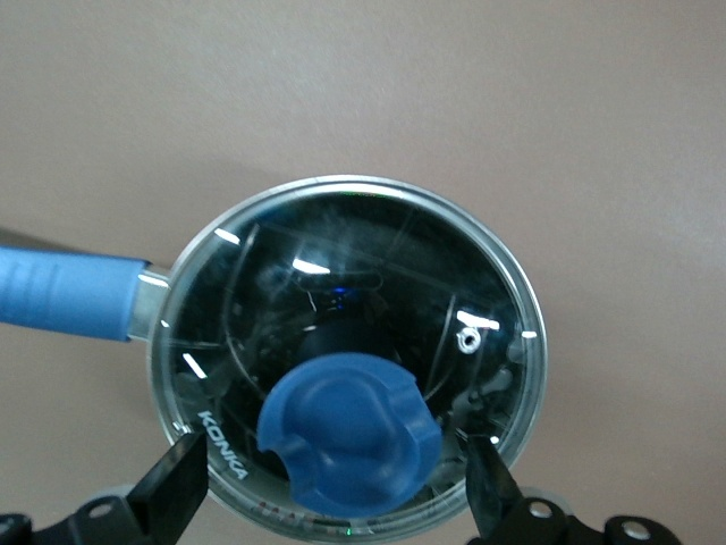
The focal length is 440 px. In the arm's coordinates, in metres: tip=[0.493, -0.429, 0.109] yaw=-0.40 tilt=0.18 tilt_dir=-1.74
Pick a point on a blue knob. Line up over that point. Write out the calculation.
Blue knob: at (348, 432)
Going straight down, the gripper lands at: (338, 443)
Offset right in the picture ≈ 0.004 m
Offset up in the picture ≈ 0.015 m
Picture right, in the arm's axes = (cos(yaw), sin(yaw)) = (cos(-0.40), sin(-0.40)) = (0.921, -0.389)
Picture up, in the arm's axes = (-sin(yaw), cos(yaw)) = (0.389, 0.921)
Move = offset right × picture right + offset up × picture up = 0.004 × (0.921, -0.389) + 0.015 × (0.389, 0.921) = (0.010, 0.012) m
Goal = tip + move = (0.493, -0.429) + (0.010, 0.012) = (0.503, -0.417) m
Distance to move = √(0.010² + 0.012²) = 0.016 m
Lined up to begin with (within 0.02 m)? 0.016 < 0.02, so yes
